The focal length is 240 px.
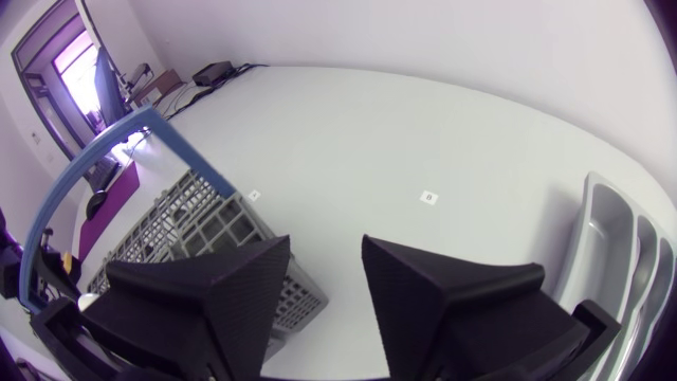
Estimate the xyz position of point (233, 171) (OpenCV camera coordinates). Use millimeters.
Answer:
(-163, -11, 390)

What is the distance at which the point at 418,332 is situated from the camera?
6.1 cm

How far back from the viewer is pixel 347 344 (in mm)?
175

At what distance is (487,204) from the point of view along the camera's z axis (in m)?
0.222

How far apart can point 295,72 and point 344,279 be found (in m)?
0.572

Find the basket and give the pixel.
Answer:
[186, 229]

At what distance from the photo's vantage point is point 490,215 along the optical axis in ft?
0.698

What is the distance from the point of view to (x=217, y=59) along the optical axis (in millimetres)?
971

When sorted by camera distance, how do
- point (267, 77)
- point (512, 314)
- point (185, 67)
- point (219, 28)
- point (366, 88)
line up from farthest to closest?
1. point (185, 67)
2. point (219, 28)
3. point (267, 77)
4. point (366, 88)
5. point (512, 314)

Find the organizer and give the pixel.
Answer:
(626,249)

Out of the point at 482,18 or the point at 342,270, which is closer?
the point at 342,270

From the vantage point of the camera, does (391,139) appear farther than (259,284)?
Yes

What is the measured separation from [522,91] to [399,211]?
327mm

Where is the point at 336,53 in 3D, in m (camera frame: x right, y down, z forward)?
(0.021, -0.309, 0.539)

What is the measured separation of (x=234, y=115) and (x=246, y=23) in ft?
1.223

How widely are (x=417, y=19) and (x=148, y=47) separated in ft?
8.708

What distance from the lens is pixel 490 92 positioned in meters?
0.352

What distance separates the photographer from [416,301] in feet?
0.214

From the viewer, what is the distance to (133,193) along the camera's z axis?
0.479 meters
